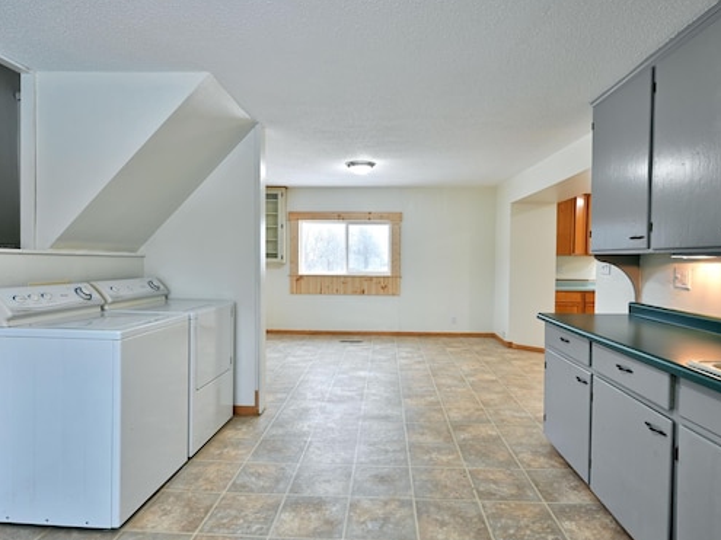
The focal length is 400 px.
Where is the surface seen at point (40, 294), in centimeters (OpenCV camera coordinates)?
(-166, 13, 212)

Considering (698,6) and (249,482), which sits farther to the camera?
(249,482)

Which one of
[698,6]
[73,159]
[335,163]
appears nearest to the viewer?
[698,6]

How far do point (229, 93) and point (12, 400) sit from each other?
203 centimetres

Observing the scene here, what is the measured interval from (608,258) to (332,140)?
2.40 m

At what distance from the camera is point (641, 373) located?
1653 millimetres

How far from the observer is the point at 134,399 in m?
1.96

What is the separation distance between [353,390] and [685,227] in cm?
288

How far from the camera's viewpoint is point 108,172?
245cm

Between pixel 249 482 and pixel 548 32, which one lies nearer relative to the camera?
pixel 548 32

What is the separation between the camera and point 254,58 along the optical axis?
2144mm

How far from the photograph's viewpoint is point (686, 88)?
180 cm

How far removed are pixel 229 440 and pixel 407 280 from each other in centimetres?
397

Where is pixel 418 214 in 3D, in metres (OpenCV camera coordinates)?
(0.90, -0.86, 6.24)

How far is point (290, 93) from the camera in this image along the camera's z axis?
2.59m

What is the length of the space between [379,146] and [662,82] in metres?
2.29

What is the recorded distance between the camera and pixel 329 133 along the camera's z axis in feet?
11.2

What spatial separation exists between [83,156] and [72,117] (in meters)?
0.24

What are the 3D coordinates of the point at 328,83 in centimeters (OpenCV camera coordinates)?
(-19, -113, 243)

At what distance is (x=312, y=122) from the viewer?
3.17m

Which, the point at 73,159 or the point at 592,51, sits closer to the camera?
the point at 592,51

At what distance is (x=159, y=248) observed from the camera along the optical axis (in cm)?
328

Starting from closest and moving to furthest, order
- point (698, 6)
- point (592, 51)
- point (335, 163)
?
point (698, 6) → point (592, 51) → point (335, 163)
